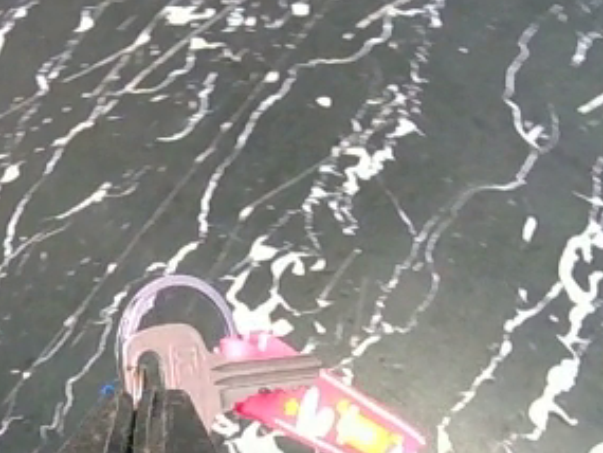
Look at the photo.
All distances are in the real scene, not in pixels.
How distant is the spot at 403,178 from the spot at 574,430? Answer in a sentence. The segment joining the spot at 574,430 and the spot at 403,178 has a length of 121 millimetres.
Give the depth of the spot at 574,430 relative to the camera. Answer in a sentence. The spot at 574,430 lies at roughly 325 millimetres from the camera.
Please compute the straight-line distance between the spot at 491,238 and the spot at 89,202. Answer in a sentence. The estimated distance from the spot at 89,202 to the spot at 491,238 is 173 millimetres.
